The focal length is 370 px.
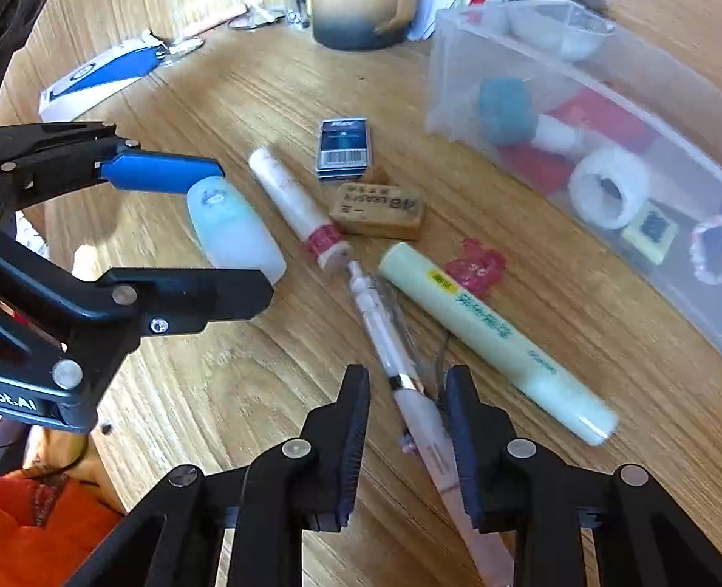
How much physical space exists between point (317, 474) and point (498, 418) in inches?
1.81

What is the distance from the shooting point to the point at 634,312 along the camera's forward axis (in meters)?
0.14

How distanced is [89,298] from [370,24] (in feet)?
0.95

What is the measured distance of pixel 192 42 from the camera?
0.32 meters

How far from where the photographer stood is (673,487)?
0.319 feet

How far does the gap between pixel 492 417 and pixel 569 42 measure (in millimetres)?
299

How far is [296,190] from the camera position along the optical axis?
167 millimetres

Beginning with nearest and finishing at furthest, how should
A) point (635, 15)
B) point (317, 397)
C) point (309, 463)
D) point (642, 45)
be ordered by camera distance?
point (309, 463)
point (317, 397)
point (642, 45)
point (635, 15)

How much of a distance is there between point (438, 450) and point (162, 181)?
158 millimetres

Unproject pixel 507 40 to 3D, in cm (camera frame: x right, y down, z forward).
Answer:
(6.2, -11.3, 12.9)

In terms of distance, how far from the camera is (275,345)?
0.14 meters

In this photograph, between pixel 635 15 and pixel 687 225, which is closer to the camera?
pixel 687 225

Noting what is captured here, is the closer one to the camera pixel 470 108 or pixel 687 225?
pixel 687 225

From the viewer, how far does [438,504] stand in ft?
0.36

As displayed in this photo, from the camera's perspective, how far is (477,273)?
15.4 centimetres

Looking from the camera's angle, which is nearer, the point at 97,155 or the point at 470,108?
the point at 97,155

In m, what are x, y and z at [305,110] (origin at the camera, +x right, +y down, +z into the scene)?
(-0.039, -0.120, 0.227)

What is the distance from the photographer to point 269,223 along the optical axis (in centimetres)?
17.5

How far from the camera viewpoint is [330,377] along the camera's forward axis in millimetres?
134

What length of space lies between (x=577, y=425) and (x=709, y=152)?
0.24 meters

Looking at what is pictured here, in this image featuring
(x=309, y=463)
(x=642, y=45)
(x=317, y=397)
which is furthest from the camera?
(x=642, y=45)

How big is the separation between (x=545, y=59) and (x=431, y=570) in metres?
0.20

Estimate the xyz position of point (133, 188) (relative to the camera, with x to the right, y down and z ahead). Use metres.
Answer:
(-0.106, -0.046, 0.144)
